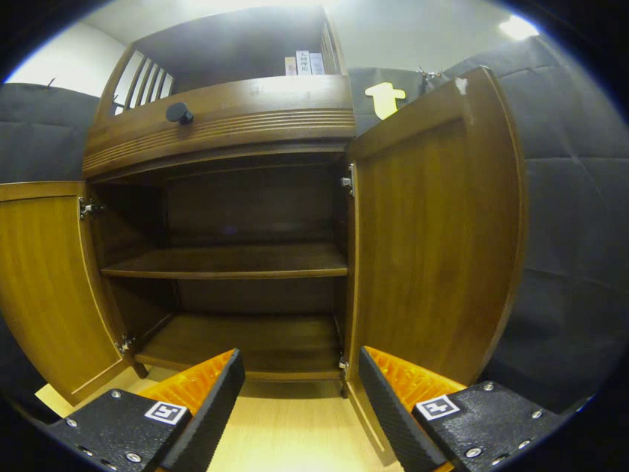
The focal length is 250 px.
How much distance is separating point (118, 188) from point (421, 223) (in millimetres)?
589

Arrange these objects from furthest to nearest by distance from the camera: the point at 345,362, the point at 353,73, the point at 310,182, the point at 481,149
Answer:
the point at 353,73
the point at 310,182
the point at 345,362
the point at 481,149

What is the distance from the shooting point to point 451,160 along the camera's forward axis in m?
0.130

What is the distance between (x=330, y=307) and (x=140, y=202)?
644 mm

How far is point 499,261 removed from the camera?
9.8 cm

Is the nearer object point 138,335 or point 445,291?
point 445,291

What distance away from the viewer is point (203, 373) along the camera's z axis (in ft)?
0.322

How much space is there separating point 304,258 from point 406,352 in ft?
0.867

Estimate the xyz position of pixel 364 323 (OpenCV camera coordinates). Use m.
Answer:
(0.075, 0.144, 0.321)

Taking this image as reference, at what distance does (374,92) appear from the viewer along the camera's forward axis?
92.8 centimetres

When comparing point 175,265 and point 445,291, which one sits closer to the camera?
point 445,291

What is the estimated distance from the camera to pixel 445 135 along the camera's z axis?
129 millimetres

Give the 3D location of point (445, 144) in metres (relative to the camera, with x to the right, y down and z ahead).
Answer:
(0.089, -0.071, 0.133)

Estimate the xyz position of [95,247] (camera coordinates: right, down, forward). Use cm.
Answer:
(-44.5, 2.0, 32.9)

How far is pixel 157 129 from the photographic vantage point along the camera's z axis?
29.7 cm

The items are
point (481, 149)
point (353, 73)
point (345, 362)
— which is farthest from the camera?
point (353, 73)

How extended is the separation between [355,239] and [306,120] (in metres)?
0.210

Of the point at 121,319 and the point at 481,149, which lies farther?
the point at 121,319

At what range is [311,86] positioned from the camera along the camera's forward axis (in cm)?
30.7

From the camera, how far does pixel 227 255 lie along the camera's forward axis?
45.4 cm

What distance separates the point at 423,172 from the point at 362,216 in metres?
0.156

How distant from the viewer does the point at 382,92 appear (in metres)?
0.926

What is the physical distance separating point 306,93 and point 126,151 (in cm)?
32.5
